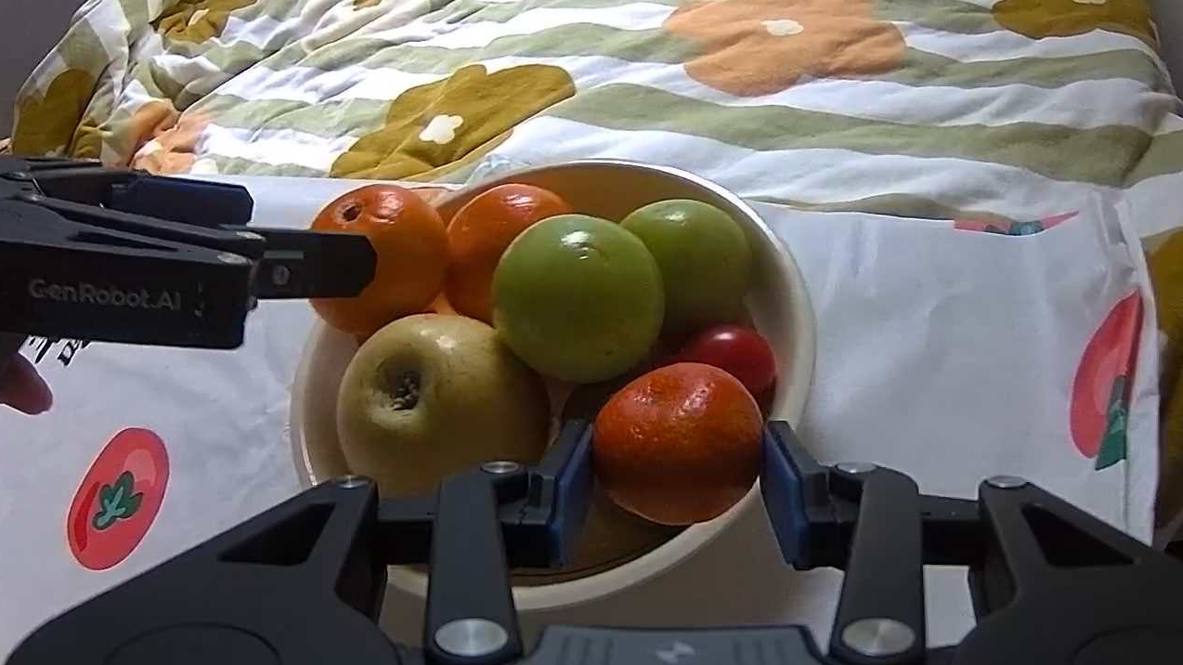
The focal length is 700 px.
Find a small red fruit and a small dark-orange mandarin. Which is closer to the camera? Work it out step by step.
Small red fruit: at (738, 352), depth ≈ 23.0 cm
Small dark-orange mandarin: at (678, 439), depth ≈ 12.5 cm
Depths: 12.5 < 23.0
Closer: small dark-orange mandarin
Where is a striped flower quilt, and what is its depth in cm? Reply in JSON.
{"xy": [663, 37], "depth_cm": 80.3}
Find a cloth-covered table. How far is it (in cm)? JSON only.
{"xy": [942, 352], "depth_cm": 25.8}
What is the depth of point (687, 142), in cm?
66.5
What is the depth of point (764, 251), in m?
0.26
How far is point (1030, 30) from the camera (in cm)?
72.3
